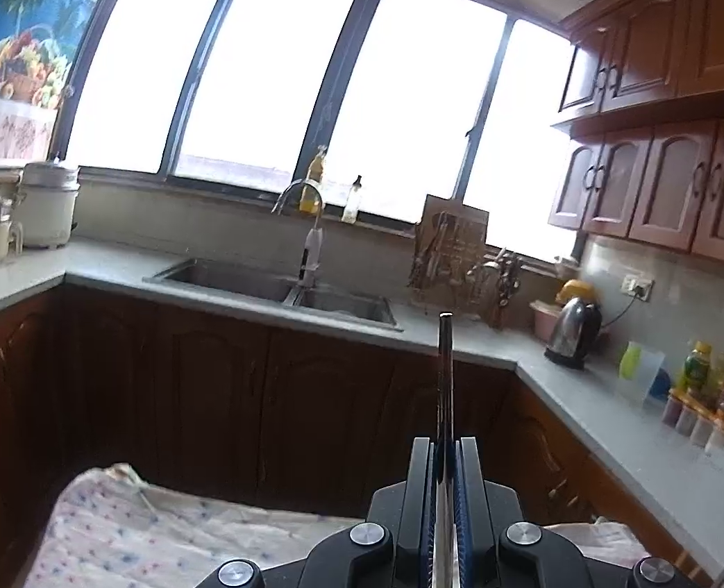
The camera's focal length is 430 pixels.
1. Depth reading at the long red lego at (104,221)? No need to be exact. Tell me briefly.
This photo doesn't show any long red lego.
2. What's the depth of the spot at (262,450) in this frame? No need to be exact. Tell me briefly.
The spot at (262,450) sits 1.2 m from the camera.
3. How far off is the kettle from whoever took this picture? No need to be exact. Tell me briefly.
Measured from the camera, the kettle is 1.3 m away.
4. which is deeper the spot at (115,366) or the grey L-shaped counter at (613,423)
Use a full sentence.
Out of the spot at (115,366) and the grey L-shaped counter at (613,423), the one further from the camera is the spot at (115,366).
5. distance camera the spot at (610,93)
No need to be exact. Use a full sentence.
By my estimate, the spot at (610,93) is 1.2 m from the camera.
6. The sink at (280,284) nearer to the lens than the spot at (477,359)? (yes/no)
no
